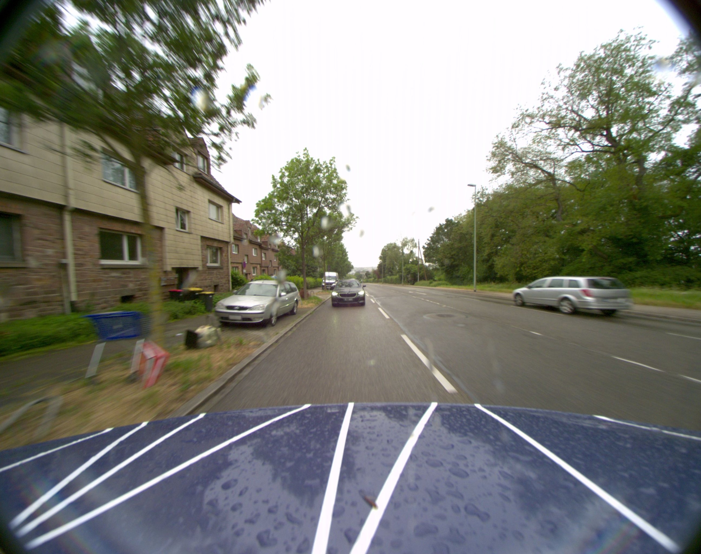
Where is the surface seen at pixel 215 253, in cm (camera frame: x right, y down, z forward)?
(-902, -176, 1626)

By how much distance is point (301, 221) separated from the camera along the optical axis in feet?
48.0

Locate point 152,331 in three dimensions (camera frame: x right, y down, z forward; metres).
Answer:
(-2.94, 0.76, 3.62)

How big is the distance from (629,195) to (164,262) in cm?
3082

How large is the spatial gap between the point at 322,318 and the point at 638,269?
2790cm

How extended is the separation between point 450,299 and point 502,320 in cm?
919

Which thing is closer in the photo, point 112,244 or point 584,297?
point 584,297

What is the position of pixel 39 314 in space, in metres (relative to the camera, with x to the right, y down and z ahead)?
(-8.16, 0.91, 6.43)

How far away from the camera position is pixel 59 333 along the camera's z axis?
5.90 m

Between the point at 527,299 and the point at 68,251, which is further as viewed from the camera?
the point at 527,299

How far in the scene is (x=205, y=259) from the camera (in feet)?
45.8

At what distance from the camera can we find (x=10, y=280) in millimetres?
5922

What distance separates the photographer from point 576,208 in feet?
76.1

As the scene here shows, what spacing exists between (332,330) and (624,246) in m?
28.9

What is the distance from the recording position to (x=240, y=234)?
30.2 meters

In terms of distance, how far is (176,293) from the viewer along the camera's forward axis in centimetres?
1084

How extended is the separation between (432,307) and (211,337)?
1055 cm

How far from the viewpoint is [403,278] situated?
57.8m

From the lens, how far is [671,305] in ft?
34.3

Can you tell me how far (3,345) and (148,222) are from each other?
6390 mm

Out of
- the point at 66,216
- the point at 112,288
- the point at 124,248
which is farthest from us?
the point at 124,248

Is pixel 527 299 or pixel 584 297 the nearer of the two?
pixel 584 297

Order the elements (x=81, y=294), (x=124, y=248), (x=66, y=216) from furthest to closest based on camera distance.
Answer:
1. (x=124, y=248)
2. (x=81, y=294)
3. (x=66, y=216)
